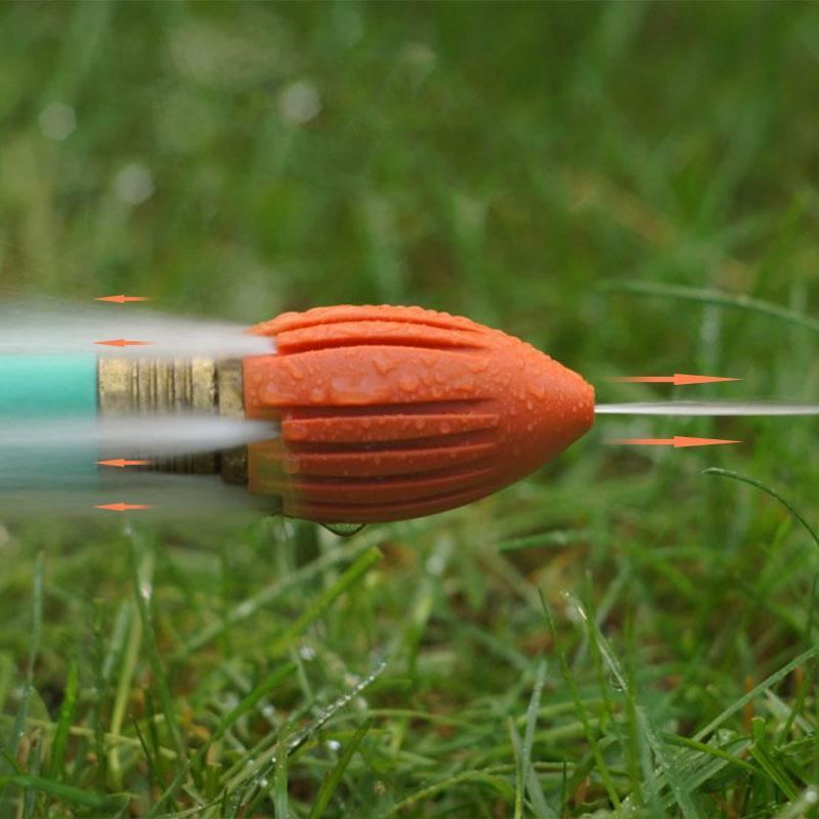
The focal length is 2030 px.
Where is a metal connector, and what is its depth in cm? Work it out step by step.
Position in the image: (177, 397)
Edges: (99, 358), (246, 447)
Size in the image = sqrt((246 - 99)^2 + (447 - 358)^2) = 172 px
Real size ≈ 2.5 cm
Depth = focal length * real size / size in the image = 2030 * 2.5 / 172 = 29.5 cm
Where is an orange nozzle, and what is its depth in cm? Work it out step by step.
Position in the image: (403, 411)
Edges: (250, 417), (591, 404)
Size in the image = sqrt((591 - 250)^2 + (417 - 404)^2) = 341 px
Real size ≈ 5.0 cm
Depth = focal length * real size / size in the image = 2030 * 5.0 / 341 = 29.8 cm
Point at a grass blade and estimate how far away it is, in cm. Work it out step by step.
Position in the image: (65, 721)
Edges: (53, 778), (76, 658)
Size in the image = sqrt((76 - 53)^2 + (778 - 658)^2) = 122 px
Real size ≈ 1.9 cm
Depth = focal length * real size / size in the image = 2030 * 1.9 / 122 = 31.6 cm
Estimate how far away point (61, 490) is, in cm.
30.6
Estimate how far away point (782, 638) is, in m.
0.372
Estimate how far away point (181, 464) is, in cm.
29.9
